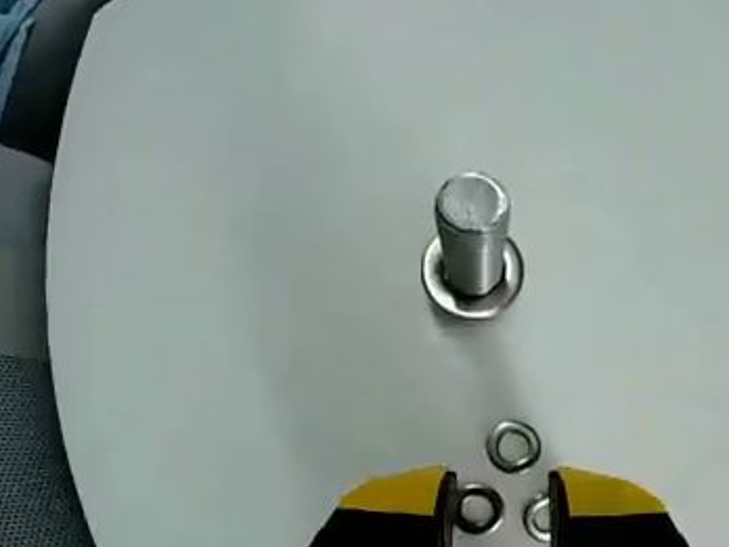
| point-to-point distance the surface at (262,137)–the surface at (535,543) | 218 mm. |
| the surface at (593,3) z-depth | 210 mm. |
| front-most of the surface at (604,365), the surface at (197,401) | The surface at (604,365). |
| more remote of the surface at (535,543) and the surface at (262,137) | The surface at (262,137). |
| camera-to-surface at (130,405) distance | 184 mm. |
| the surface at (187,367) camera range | 183 mm. |
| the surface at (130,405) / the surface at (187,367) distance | 40 mm. |
